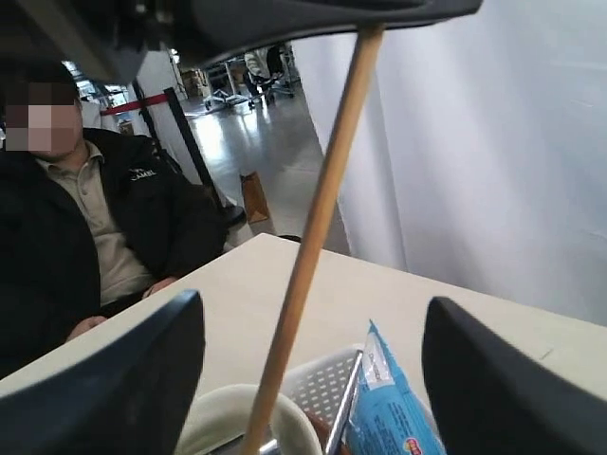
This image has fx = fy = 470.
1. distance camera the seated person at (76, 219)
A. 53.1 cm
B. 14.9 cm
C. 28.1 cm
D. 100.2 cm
D
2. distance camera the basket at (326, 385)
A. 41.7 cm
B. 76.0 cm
A
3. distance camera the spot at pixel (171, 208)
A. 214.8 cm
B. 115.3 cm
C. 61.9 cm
B
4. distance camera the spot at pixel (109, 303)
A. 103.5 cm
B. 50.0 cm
A
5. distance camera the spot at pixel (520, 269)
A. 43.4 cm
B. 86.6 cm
B
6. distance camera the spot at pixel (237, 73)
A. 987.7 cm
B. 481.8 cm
B
